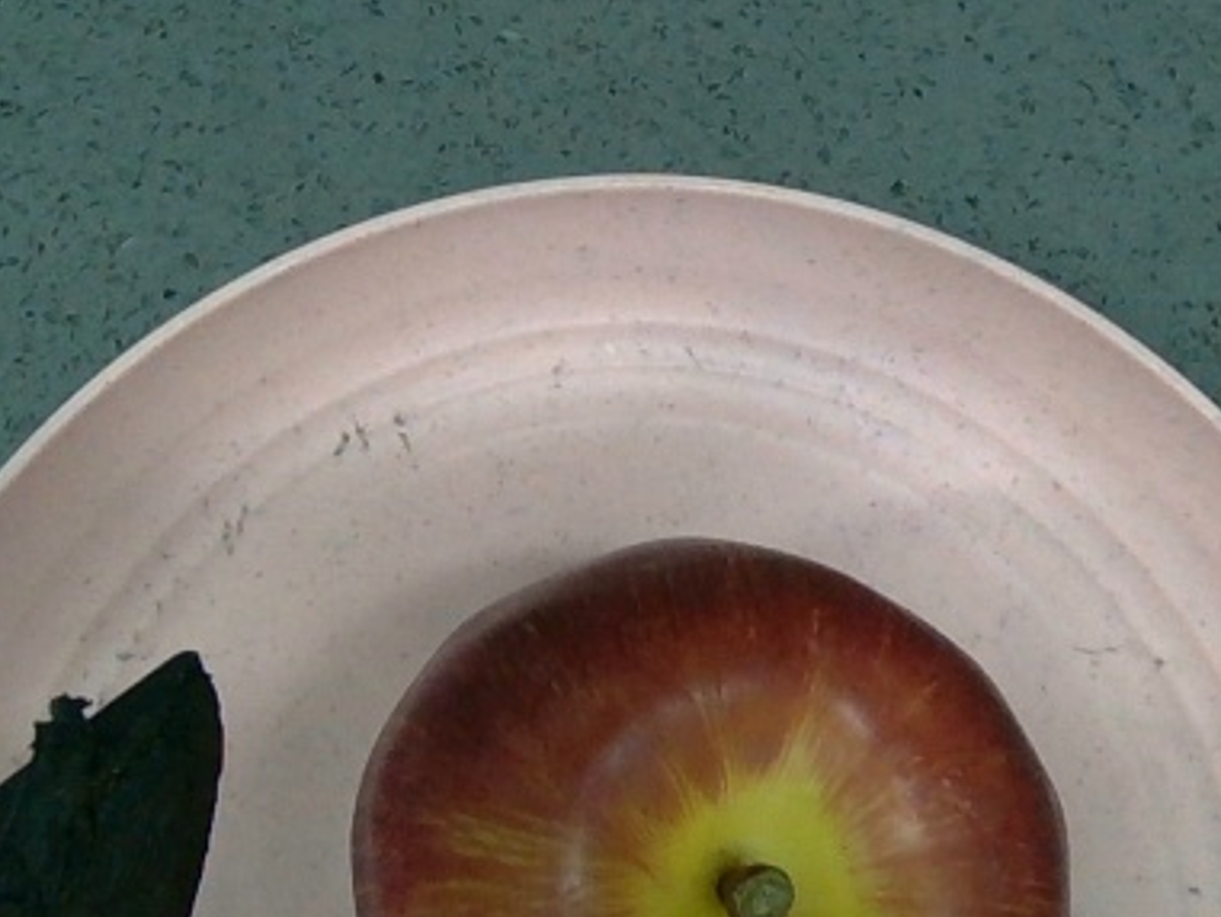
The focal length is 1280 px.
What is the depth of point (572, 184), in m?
0.20
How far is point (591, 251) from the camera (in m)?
0.20
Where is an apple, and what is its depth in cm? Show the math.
Location: (713, 841)
Opposite edges: (354, 881), (1065, 881)
Size in the image = 1065 - 354 = 711 px
True size ≈ 7.1 cm
Depth = focal length · true size / size in the image = 1280 · 7.1 / 711 = 12.8 cm
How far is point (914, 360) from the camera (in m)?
0.21
